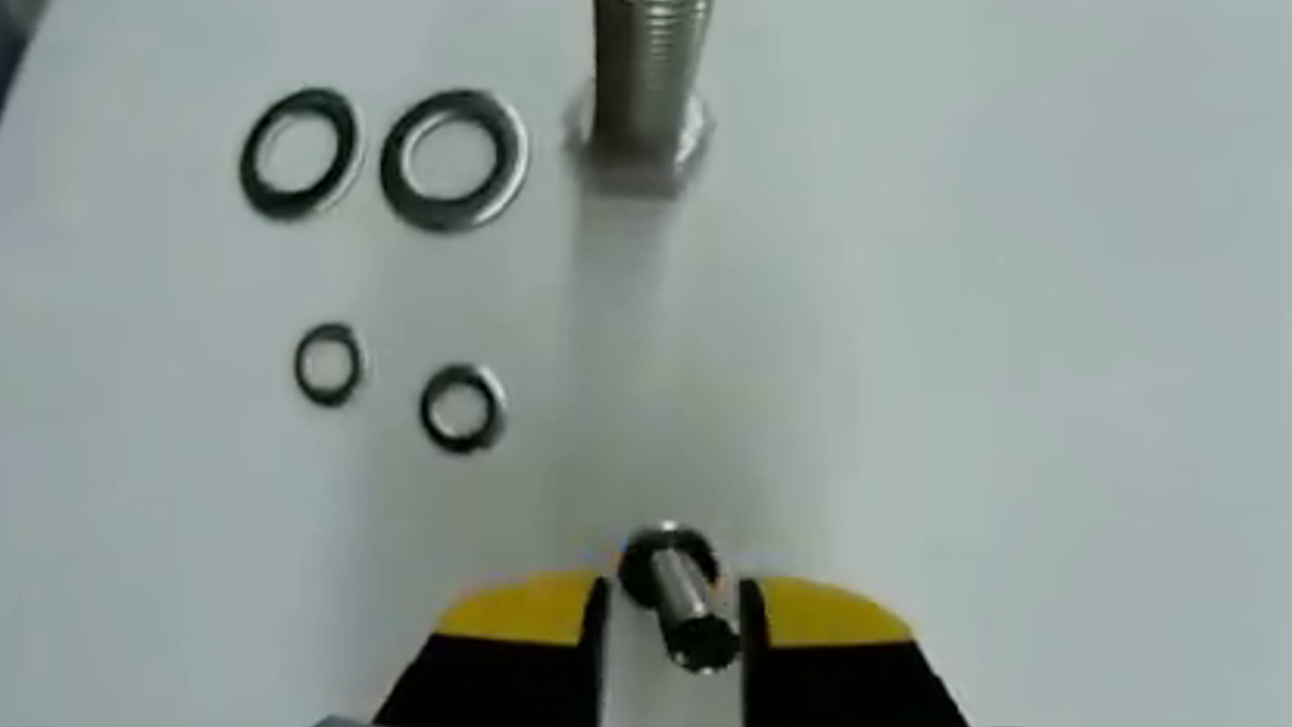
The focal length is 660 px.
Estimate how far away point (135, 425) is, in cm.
12.8
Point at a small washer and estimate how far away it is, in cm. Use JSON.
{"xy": [457, 379], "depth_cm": 13.6}
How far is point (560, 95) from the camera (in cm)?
15.2
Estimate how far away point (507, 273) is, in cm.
14.2
